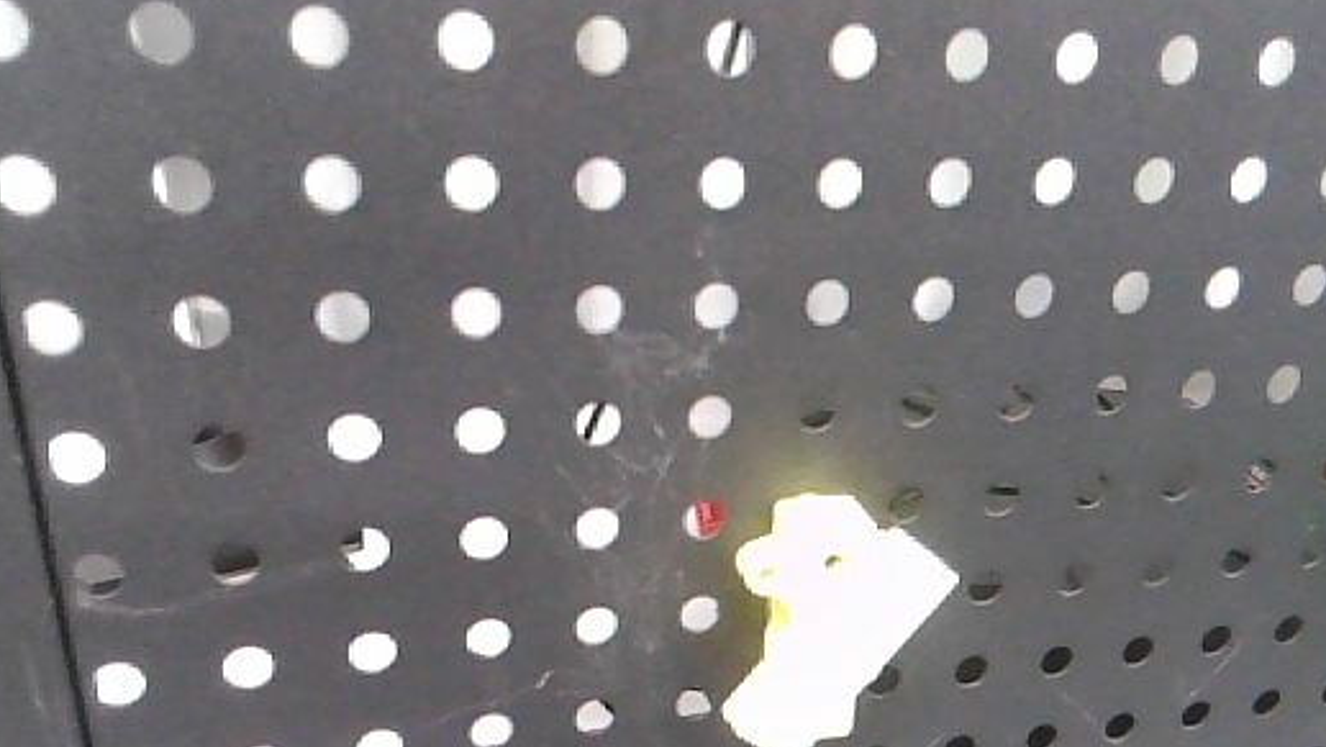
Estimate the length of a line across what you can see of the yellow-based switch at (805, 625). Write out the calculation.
Physical span ≈ 3.6 cm
Edge pixels: (733, 728), (876, 527)
Apparent span = √((876 - 733)² + (728 - 527)²) = 247 px
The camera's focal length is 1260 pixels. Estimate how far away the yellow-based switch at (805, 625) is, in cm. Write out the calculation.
Distance from the camera = focal length × physical span / apparent span = 1260 × 3.6 / 247 = 18.4 cm
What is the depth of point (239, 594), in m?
0.169
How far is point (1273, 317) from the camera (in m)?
0.197
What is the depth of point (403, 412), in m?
0.165
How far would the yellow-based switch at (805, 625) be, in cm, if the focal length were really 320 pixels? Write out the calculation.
Distance from the camera = focal length × physical span / apparent span = 320 × 3.6 / 247 = 4.7 cm
